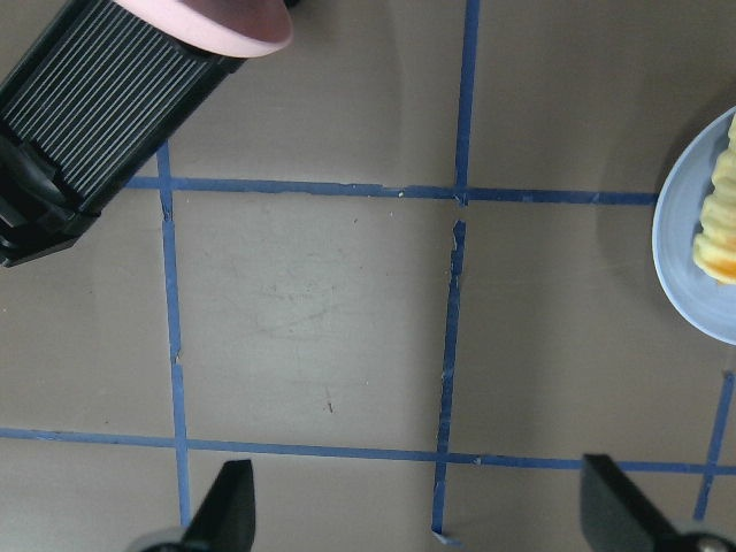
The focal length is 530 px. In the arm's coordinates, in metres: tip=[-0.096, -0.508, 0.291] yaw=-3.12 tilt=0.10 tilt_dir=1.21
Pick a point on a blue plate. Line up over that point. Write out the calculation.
Blue plate: at (706, 304)
Where the gripper would land: (400, 276)
Offset right in the picture ≈ 0.247 m
Offset up in the picture ≈ -0.026 m
Picture right, in the arm's axes = (cos(yaw), sin(yaw)) = (cos(-3.12), sin(-3.12)) = (-1.000, -0.022)
Picture up, in the arm's axes = (-sin(yaw), cos(yaw)) = (0.022, -1.000)
Move = offset right × picture right + offset up × picture up = 0.247 × (-1.000, -0.022) + (-0.026) × (0.022, -1.000) = (-0.248, 0.021) m
Goal = tip + move = (-0.096, -0.508) + (-0.248, 0.021) = (-0.344, -0.487) m
Length of the move = √((-0.248)² + 0.021²) = 0.249 m
Lined up before the move (within 0.02 m)? 0.249 ≥ 0.02, so no
